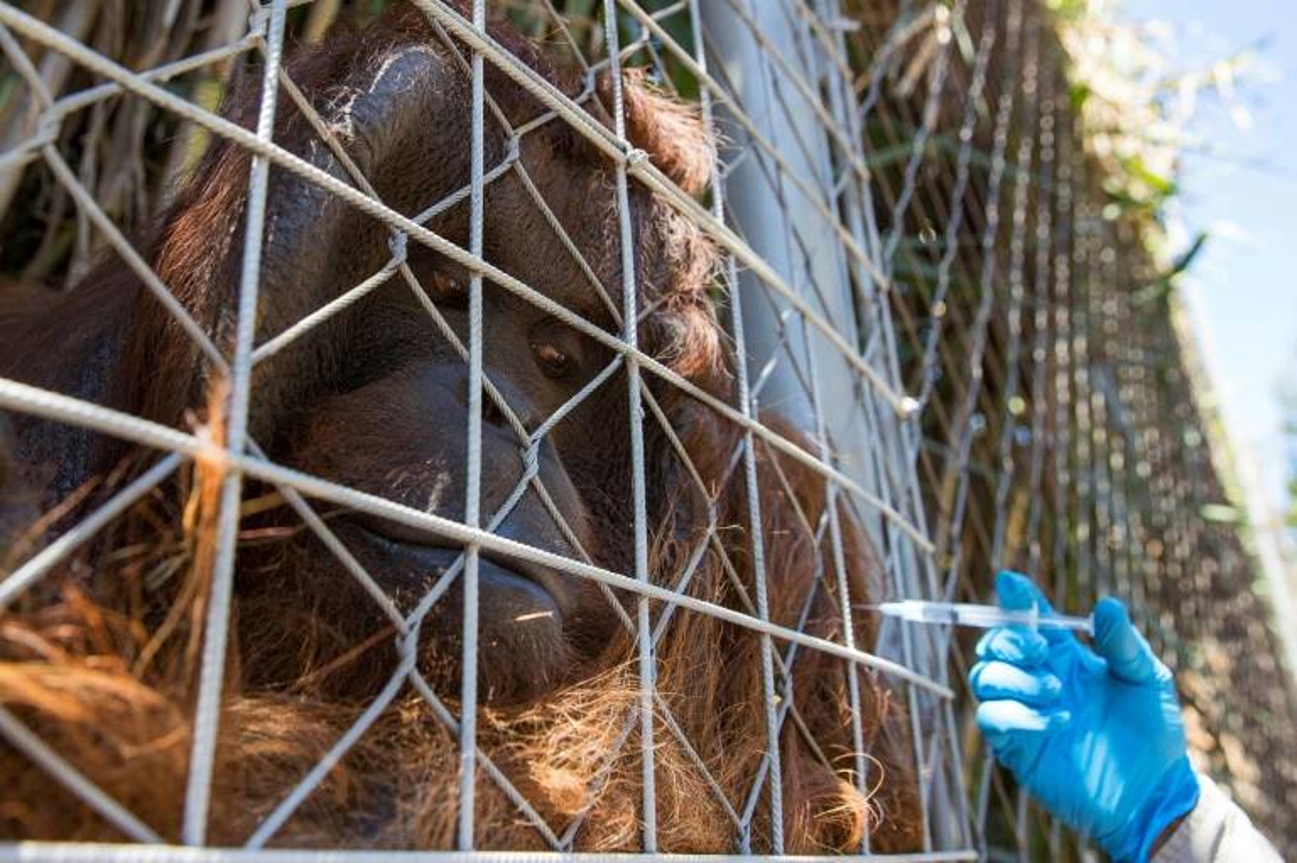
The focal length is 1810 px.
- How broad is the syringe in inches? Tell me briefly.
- Best guess: 0.4 inches.
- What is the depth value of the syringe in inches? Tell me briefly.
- Somewhere near 34.7 inches.
